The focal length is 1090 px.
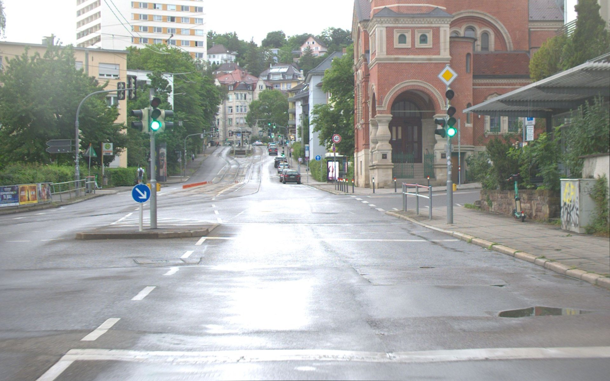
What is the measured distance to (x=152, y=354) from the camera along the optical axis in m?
8.72

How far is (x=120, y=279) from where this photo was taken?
14.5 m

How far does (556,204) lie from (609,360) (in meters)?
19.5

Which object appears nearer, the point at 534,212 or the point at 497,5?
the point at 534,212

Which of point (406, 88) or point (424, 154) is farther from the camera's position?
point (424, 154)

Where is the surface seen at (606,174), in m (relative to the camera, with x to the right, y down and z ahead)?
(6.53, -0.26, 23.39)

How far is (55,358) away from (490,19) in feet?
229

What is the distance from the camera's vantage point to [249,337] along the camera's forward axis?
9.67 m

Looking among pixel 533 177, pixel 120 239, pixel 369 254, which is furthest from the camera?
pixel 533 177

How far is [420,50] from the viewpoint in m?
66.9

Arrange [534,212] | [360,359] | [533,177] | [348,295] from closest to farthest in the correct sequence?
1. [360,359]
2. [348,295]
3. [534,212]
4. [533,177]

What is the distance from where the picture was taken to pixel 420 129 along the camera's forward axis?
7098 centimetres

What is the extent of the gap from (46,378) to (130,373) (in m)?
0.58

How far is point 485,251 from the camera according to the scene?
1968 cm

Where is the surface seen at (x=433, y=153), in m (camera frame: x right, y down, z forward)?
(8.52, -2.14, 71.00)

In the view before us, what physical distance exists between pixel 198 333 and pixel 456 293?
4.26 metres

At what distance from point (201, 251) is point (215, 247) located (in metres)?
0.83

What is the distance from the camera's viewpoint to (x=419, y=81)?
66845 mm

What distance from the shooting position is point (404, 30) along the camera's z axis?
219 feet

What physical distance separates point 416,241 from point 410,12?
45737 mm

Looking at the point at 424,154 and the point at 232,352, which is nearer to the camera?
the point at 232,352

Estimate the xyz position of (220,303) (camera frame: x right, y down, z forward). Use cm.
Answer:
(-92, 128, 1201)

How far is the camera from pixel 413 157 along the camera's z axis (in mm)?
71110
